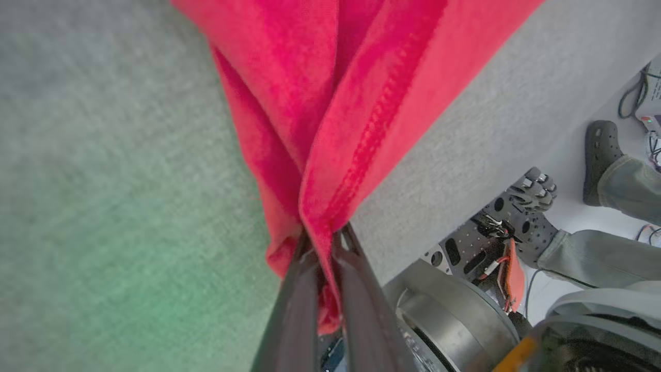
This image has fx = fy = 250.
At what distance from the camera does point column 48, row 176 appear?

6 cm

